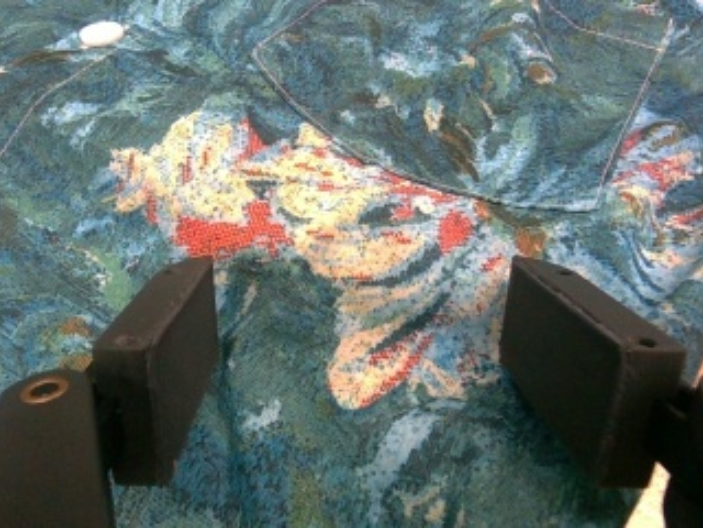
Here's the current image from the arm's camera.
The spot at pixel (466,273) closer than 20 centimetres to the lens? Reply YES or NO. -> YES
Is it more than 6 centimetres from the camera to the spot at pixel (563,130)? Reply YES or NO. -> YES
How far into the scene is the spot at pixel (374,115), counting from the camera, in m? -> 0.133 metres
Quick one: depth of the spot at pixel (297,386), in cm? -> 9.1 centimetres
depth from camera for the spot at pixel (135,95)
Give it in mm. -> 125 millimetres
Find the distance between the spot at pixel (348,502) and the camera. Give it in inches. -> 3.3 inches
